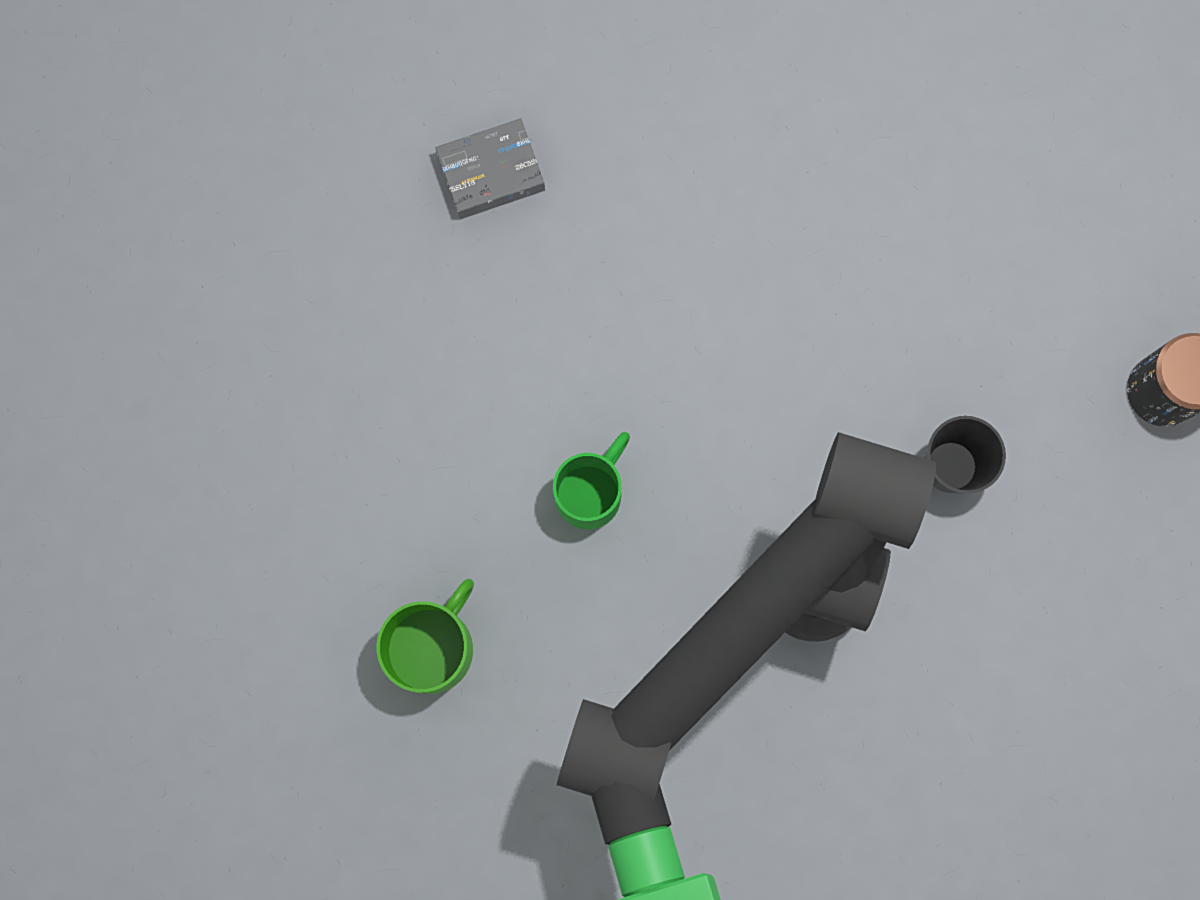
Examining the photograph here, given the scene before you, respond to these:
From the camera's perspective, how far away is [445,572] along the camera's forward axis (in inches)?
73.01

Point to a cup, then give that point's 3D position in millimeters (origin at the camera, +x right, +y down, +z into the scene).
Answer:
(966, 455), at (366, 5, 1866)

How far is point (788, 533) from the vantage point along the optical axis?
5.153 feet

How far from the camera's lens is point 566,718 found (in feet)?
6.01

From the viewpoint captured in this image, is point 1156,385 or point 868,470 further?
point 1156,385

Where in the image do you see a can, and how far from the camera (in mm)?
[1167,382], 1769 mm

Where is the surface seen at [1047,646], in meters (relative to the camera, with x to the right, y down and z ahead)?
(0.441, 0.194, 1.841)

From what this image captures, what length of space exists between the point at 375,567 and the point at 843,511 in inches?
20.97

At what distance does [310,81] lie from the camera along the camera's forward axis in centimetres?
193.1

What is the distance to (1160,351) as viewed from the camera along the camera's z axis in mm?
1780

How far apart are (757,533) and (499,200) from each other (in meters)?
0.42

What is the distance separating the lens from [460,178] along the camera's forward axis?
1.89 m

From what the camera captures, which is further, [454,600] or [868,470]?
[454,600]

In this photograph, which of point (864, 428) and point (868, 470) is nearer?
point (868, 470)

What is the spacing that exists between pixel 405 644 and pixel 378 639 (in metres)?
0.08

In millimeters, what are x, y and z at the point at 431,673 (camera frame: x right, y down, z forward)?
(-165, 220, 1835)

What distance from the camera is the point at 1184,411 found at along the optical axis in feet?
5.86

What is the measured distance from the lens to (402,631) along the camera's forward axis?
184.2 cm

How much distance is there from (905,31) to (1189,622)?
666mm
